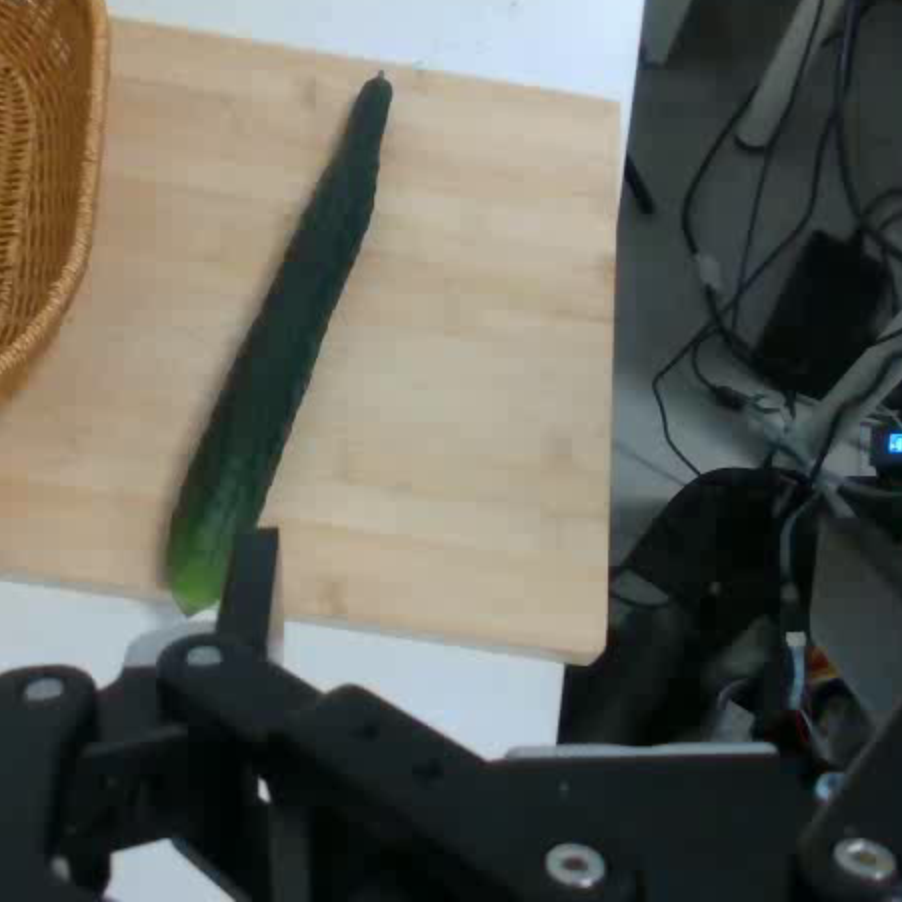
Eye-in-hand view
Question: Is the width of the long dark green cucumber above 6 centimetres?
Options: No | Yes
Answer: No

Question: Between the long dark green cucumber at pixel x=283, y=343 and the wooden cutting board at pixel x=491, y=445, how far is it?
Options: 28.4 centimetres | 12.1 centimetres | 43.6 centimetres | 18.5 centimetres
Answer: 12.1 centimetres

